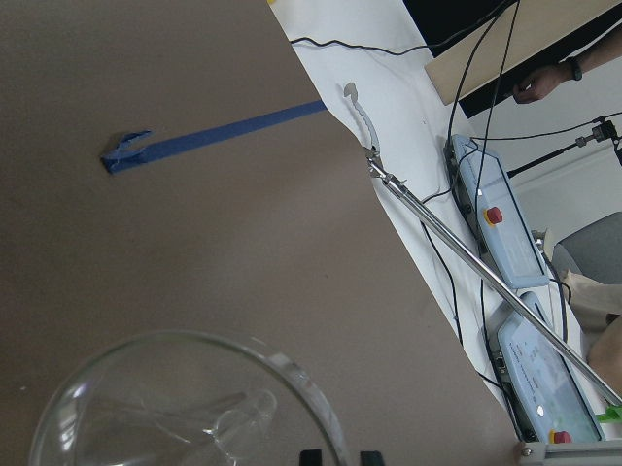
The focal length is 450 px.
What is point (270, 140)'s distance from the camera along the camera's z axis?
33.0 cm

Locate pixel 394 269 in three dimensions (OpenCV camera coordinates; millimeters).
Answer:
(70, 29, 383)

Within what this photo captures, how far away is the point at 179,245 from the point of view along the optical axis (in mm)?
244

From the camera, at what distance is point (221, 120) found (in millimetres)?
301

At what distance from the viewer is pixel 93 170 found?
225 mm

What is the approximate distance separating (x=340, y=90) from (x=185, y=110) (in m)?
0.406

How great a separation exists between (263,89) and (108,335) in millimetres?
220

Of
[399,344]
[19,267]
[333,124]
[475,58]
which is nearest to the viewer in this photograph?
[19,267]

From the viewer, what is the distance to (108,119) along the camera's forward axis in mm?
241

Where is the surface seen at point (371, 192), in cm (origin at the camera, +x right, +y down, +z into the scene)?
(5.4, -3.8, 40.3)

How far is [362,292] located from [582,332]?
36.18 inches

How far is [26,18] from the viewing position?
22.9 cm

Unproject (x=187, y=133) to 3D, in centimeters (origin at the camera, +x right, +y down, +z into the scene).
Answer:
(-7.6, -6.3, 27.7)

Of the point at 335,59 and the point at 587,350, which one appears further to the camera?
the point at 587,350

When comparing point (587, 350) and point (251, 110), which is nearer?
point (251, 110)

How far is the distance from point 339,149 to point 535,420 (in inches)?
19.81

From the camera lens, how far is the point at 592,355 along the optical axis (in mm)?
980

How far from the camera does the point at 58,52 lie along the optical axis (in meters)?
0.235

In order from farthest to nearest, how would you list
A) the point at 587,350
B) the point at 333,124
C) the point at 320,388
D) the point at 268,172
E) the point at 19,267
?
the point at 587,350
the point at 333,124
the point at 268,172
the point at 320,388
the point at 19,267

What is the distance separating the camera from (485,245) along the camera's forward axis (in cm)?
77.0

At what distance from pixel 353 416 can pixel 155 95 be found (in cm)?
23.3

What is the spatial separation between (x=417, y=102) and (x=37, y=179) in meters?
0.741

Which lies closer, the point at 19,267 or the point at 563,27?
the point at 19,267
